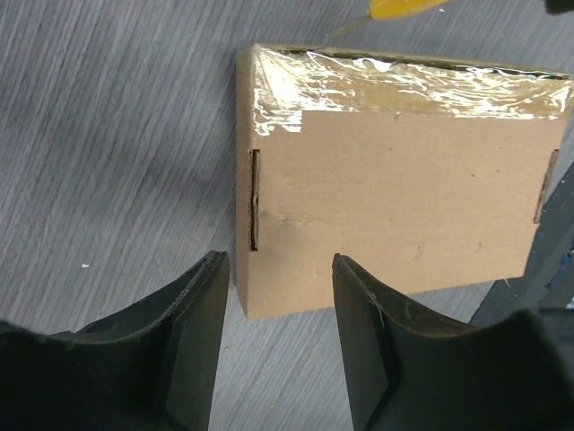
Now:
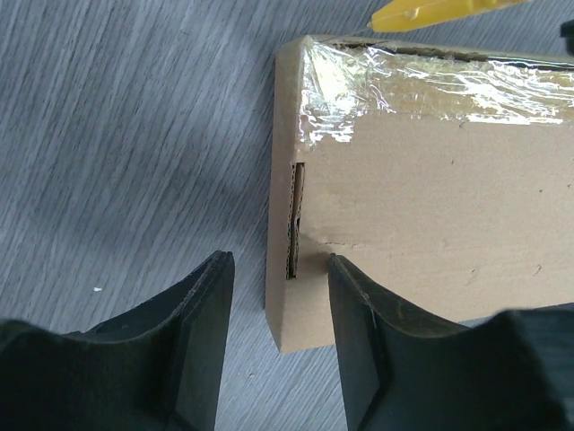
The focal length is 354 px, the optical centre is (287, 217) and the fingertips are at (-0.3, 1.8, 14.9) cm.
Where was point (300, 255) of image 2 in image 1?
[260, 230]
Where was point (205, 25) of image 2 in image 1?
[175, 37]
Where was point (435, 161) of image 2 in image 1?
[375, 148]
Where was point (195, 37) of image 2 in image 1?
[167, 46]
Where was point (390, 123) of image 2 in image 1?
[333, 116]
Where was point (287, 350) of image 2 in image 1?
[253, 317]
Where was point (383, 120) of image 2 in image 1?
[326, 113]
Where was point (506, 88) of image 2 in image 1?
[432, 86]
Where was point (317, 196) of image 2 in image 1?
[272, 178]
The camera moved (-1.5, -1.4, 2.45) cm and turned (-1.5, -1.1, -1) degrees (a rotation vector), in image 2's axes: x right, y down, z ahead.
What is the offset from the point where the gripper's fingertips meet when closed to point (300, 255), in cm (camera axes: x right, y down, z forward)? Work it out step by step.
Match in image 1: (260, 230)
Lens distortion: small
With the camera's turn undone = (260, 230) rotated by (1.5, 1.1, 1) degrees = (267, 220)
Disparity in y = 220 − 255 = -35 px
Pixels from centre = 220 − 217 = 3 px
Depth = (focal length × move down − pixels from centre × move ahead) ÷ disparity = (354 × (-1.4) − 3 × 2.45) ÷ (-35) = (-495.6 − 7.35) ÷ (-35) = -502.95 ÷ (-35) = 14.4 cm
Right of the camera = (x − centre x) × depth ÷ focal length = (300 − 287) × 14.4 ÷ 354 = 0.5 cm
Down from the camera = (y − centre y) × depth ÷ focal length = (255 − 217) × 14.4 ÷ 354 = 1.5 cm
Offset = (right, down, depth) − fingertips = (0.5, 1.5, 14.4) − (-0.3, 1.8, 14.9) = (0.8, -0.3, -0.5) cm
Would the fingertips close on that exact spot? yes
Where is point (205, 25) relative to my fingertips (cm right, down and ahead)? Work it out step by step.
Match in image 1: (175, 37)
Lens distortion: small
With the camera's turn undone = (175, 37) rotated by (1.5, 1.1, 1) degrees = (184, 24)
Disparity in x = 184 − 205 = -21 px
Pixels from centre = 184 − 287 = -103 px
Depth = (focal length × move right − pixels from centre × move ahead) ÷ disparity = (354 × (-1.5) − (-103) × 2.45) ÷ (-21) = (-531 − (-252.35)) ÷ (-21) = -278.65 ÷ (-21) = 13.3 cm
Right of the camera = (x − centre x) × depth ÷ focal length = (205 − 287) × 13.3 ÷ 354 = -3.1 cm
Down from the camera = (y − centre y) × depth ÷ focal length = (25 − 217) × 13.3 ÷ 354 = -7.2 cm
Offset = (right, down, depth) − fingertips = (-3.1, -7.2, 13.3) − (-0.3, 1.8, 14.9) = (-2.8, -9.0, -1.6) cm
Would the fingertips close on that exact spot? no
